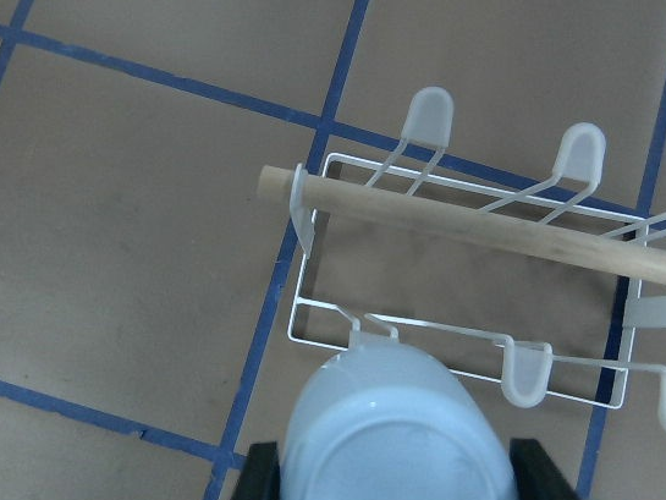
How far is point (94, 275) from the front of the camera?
396 millimetres

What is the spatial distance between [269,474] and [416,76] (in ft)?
1.12

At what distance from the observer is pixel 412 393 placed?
0.14 m

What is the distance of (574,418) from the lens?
38.0cm

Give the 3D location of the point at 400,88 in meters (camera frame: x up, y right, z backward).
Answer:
(0.117, 0.049, -0.413)

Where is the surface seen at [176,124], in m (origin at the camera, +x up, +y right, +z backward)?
(0.090, -0.111, -0.411)

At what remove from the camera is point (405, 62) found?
1.365ft

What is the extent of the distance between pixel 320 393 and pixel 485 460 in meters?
0.05

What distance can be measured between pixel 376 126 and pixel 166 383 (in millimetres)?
231

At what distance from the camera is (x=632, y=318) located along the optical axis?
0.38m

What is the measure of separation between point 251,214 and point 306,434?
0.27 meters

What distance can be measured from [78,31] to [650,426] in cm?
49.1

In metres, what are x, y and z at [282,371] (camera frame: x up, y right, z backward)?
(-0.082, -0.034, -0.386)

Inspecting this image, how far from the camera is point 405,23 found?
0.42 m

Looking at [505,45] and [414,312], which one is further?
[505,45]

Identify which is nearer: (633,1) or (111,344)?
(111,344)

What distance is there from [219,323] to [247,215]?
77 mm

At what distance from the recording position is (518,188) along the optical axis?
402 mm

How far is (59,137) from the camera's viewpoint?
16.15 inches

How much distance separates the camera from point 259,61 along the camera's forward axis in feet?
1.37

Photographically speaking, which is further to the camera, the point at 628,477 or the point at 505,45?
the point at 505,45
